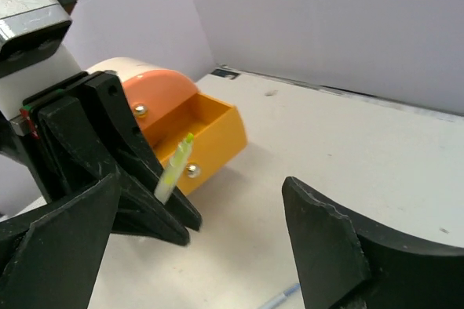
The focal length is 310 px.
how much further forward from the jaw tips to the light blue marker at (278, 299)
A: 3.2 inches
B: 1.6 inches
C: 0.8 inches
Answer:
C
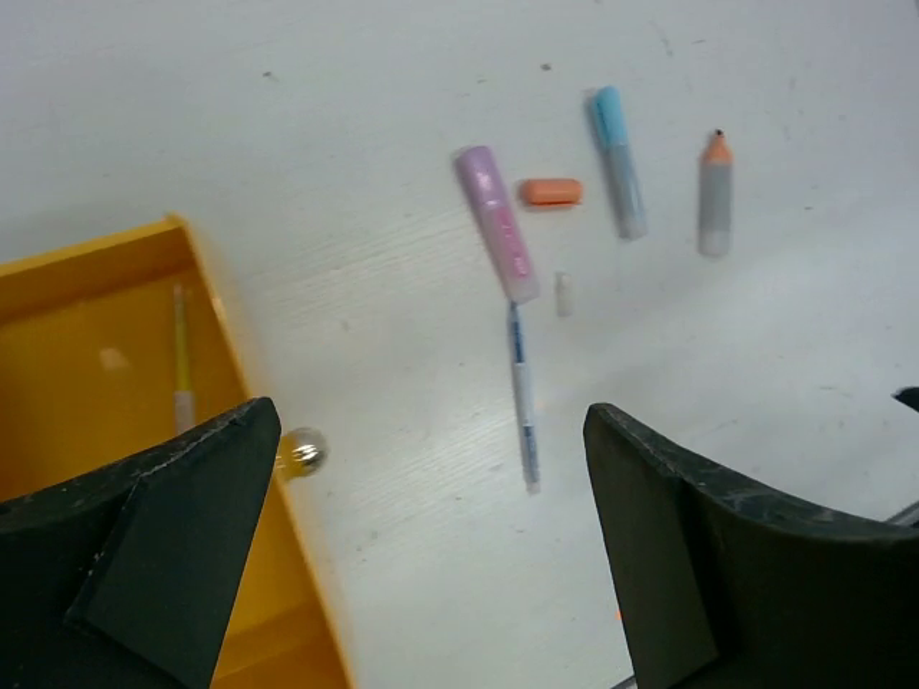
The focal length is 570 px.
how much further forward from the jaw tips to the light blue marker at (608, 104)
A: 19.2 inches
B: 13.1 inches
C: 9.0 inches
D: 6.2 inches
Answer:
B
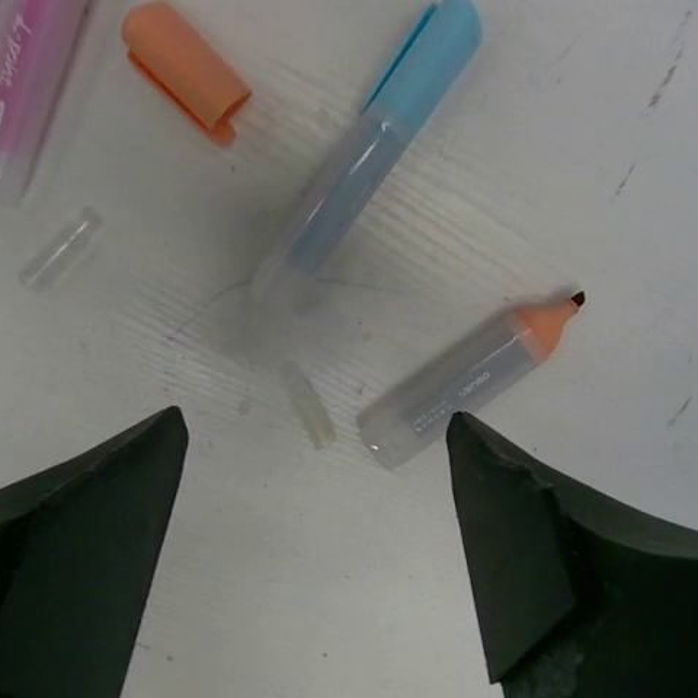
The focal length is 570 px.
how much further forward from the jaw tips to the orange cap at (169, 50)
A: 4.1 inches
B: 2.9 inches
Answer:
A
